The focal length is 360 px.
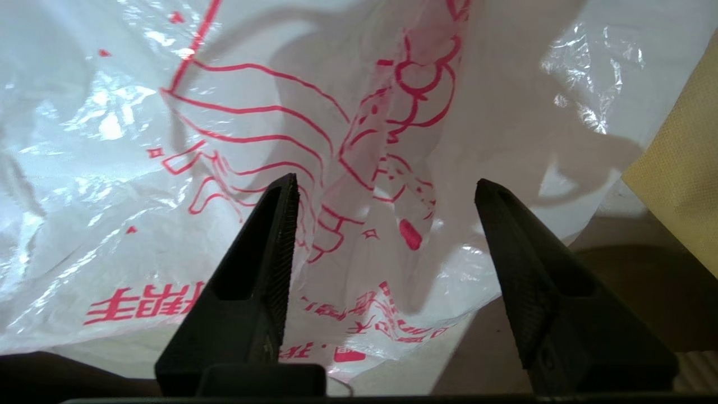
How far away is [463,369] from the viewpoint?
1.645 ft

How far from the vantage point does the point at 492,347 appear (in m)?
0.483

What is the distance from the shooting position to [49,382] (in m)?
0.462

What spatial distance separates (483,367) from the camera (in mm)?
505

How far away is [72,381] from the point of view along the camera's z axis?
46.9 centimetres

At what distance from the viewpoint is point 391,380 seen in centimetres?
49.6

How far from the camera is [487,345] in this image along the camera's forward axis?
1.574 feet

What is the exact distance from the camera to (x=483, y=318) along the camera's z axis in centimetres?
45.2

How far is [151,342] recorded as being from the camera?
1.352ft
